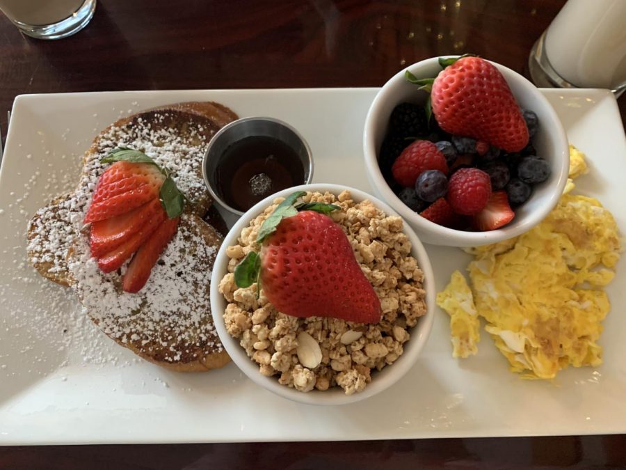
Edge to edge, the whole strawberry at <309, 266> spans 53mm.
To grasp the white granola bowl at <334, 393>, the gripper must open about 107mm.
Between the raspberry at <418, 162> and the whole strawberry at <309, 266>, the one that lies farther from the camera is the raspberry.
Relative to the camera, the fluffy yellow egg at <542, 288> sits at a depth of 390mm.
The width across the fluffy yellow egg at <542, 288> works out to 83mm.
The depth of the white granola bowl at <334, 393> is 328mm.
At its longest, the raspberry at <418, 162> measures roughly 27mm.
